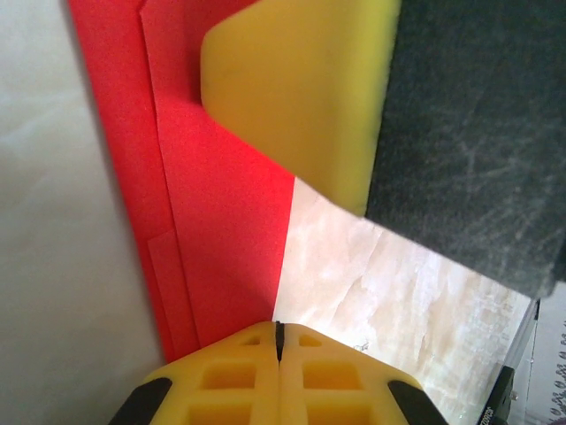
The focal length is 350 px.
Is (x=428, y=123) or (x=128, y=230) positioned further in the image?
(x=128, y=230)

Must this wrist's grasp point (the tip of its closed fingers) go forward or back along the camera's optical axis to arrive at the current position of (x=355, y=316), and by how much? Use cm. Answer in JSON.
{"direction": "forward", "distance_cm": 3.7}

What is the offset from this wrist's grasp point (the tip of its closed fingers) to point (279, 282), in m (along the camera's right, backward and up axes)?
(0.000, -0.004, 0.015)

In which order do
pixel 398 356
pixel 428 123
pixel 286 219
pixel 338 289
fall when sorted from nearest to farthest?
1. pixel 428 123
2. pixel 286 219
3. pixel 338 289
4. pixel 398 356

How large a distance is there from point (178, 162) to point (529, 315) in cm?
59.5

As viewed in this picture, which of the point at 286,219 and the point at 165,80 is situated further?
the point at 286,219

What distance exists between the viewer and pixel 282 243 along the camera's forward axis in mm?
94

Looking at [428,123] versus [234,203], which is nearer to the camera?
[428,123]

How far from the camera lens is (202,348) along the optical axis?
0.08 meters

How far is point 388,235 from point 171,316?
0.320 ft

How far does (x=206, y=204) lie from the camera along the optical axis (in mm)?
75

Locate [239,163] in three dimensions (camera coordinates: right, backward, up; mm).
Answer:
(-9, -80, 12)

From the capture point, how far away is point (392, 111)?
0.04 m

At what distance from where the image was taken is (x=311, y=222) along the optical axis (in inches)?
4.12

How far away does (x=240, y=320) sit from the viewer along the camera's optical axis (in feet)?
0.29

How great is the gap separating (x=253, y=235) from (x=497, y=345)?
14.72 inches

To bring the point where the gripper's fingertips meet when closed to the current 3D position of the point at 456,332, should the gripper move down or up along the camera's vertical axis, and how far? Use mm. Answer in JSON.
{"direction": "down", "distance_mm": 45}

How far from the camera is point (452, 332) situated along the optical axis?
228 millimetres

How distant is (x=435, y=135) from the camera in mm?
45

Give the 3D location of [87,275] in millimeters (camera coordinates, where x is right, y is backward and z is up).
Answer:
(-34, -61, -11)

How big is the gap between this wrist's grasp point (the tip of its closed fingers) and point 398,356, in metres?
0.10

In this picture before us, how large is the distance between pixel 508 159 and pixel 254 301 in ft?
0.21

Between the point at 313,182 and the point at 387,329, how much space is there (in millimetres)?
125

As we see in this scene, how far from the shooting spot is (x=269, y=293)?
0.306 ft

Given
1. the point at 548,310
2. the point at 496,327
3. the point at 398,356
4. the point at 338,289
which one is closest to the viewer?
the point at 338,289

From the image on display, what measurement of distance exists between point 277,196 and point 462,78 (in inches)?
2.13

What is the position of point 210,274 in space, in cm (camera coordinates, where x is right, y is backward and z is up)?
(-1.5, -7.9, -1.3)
